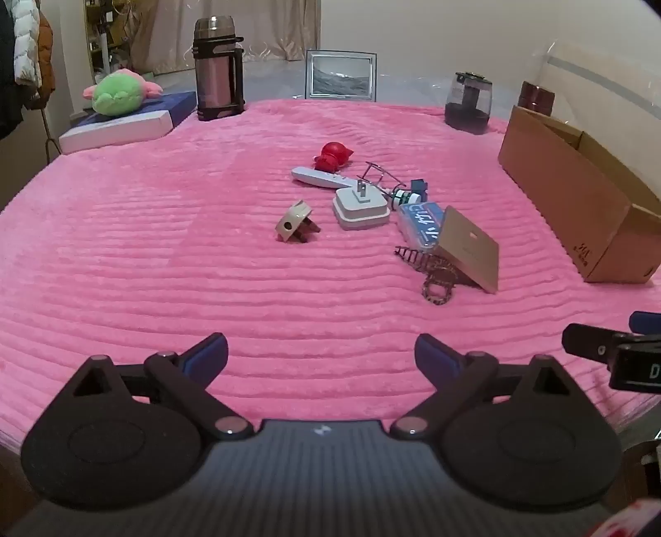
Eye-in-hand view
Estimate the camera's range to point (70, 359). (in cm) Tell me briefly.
Along the camera's viewing axis, point (70, 359) is 21.4cm out.
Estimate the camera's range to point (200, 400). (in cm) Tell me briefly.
Along the camera's viewing axis, point (200, 400) is 6.8cm out.
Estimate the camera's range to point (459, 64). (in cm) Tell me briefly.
Along the camera's viewing axis, point (459, 64) is 119.0cm out.
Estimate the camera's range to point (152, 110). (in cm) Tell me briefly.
Along the camera's viewing axis, point (152, 110) is 63.5cm out.
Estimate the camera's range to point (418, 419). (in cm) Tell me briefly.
Along the camera's viewing axis, point (418, 419) is 6.1cm out.
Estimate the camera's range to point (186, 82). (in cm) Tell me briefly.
Along the camera's viewing axis, point (186, 82) is 122.5cm out.
